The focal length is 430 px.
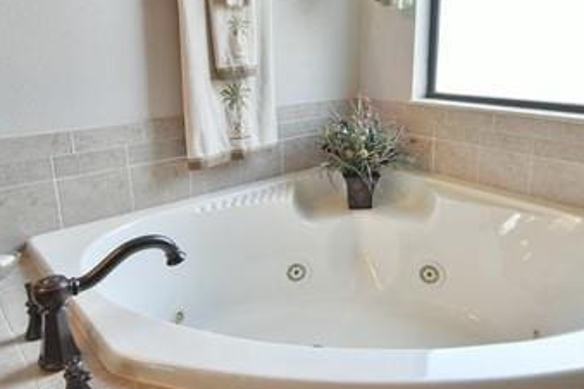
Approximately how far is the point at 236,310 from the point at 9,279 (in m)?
0.75

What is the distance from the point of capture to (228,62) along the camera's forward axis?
5.11 ft

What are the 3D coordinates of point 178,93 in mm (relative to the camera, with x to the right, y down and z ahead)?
(-406, -375, 1588)

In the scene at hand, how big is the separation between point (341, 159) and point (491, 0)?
0.92 metres

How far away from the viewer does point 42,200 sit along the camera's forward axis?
143 centimetres

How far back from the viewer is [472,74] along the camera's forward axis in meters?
1.81

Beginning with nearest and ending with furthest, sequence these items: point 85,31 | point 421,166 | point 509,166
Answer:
point 85,31 → point 509,166 → point 421,166

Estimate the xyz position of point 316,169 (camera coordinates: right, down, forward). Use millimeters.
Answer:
(123, -124, 2003)

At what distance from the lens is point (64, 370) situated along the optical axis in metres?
0.88

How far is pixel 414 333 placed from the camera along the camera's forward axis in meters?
1.66

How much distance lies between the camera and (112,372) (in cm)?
91

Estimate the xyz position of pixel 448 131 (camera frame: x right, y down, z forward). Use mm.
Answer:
(697, -281, 1814)

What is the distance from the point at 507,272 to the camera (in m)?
1.56

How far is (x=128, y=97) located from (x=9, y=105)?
33 centimetres

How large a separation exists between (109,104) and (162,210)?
1.34 ft

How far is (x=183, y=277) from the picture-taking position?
1.58 m

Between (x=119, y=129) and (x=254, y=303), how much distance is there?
822 mm

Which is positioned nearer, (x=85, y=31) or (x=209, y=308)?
(x=85, y=31)

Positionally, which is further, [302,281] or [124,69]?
[302,281]

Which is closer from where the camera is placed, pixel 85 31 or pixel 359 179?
pixel 85 31

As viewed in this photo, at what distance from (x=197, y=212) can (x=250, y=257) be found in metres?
0.28

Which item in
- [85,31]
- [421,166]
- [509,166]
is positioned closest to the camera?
[85,31]

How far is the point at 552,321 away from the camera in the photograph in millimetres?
1408
